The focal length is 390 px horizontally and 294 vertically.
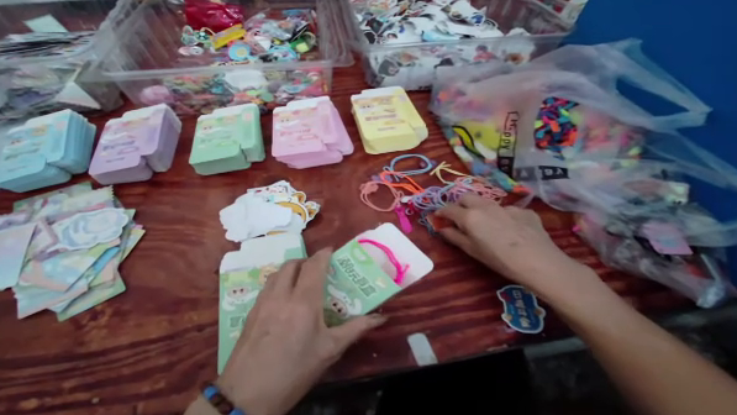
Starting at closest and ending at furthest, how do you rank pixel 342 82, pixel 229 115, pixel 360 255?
1. pixel 360 255
2. pixel 229 115
3. pixel 342 82

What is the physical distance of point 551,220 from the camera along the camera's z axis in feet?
1.57

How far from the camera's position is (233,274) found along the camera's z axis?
0.41 m

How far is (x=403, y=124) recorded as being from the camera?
1.695 feet

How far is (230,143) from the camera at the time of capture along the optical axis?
0.48 meters

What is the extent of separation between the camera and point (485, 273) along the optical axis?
17.29 inches

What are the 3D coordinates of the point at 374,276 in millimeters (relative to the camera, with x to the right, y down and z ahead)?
(3, 72, 337)

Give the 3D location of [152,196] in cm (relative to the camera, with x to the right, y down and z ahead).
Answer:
(-27.9, -1.9, 48.4)

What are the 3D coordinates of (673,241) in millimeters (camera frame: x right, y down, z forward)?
(305, 42, 424)

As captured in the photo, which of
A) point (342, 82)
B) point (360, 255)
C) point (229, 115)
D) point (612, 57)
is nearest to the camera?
point (360, 255)

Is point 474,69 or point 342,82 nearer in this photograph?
point 474,69

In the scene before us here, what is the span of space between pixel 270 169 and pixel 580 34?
529mm

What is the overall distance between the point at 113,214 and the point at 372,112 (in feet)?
1.23

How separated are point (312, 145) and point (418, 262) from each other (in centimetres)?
24.3

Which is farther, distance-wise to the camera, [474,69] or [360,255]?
[474,69]

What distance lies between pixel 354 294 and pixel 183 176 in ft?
1.08

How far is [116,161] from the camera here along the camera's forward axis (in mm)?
456

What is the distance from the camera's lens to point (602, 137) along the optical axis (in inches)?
19.48

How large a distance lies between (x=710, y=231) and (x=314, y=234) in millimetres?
396

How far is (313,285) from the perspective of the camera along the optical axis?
31.7 cm

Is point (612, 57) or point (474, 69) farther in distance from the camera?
point (474, 69)

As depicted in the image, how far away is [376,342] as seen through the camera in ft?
1.28

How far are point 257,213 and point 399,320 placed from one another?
21.2 cm
